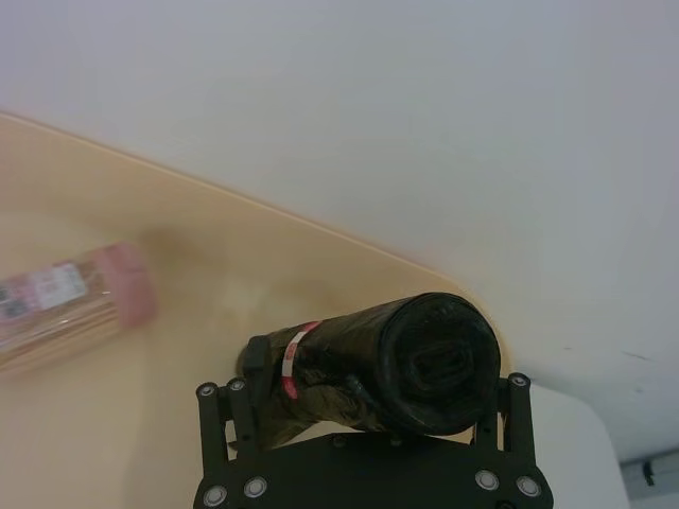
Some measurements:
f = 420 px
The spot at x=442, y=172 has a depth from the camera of 19.8 centimetres.
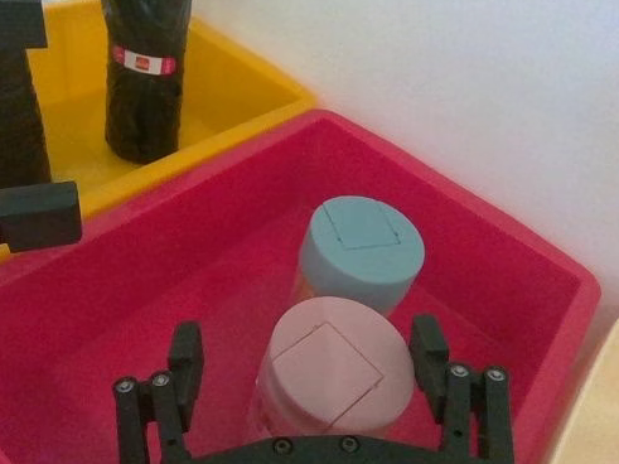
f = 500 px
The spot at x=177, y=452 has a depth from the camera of 11.6 centimetres.
